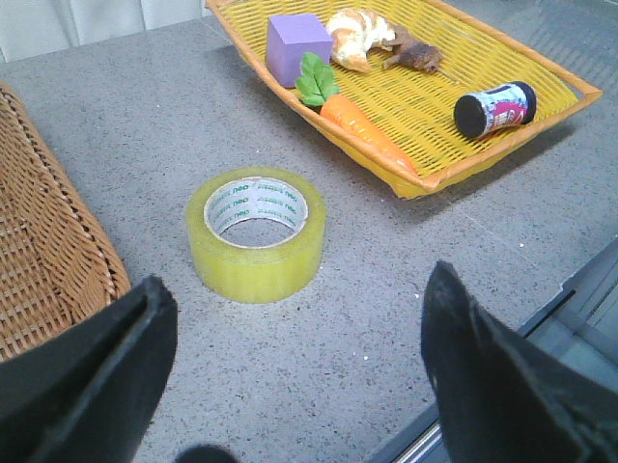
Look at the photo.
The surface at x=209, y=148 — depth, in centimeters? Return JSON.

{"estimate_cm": 50.6}

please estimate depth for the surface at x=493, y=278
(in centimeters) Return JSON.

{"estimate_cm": 39.8}

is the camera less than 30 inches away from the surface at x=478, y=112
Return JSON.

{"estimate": true}

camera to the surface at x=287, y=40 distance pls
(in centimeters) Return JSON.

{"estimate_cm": 52.7}

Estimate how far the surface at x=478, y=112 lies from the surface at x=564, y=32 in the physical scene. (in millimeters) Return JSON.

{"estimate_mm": 400}

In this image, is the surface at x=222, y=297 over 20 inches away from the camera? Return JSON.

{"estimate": false}

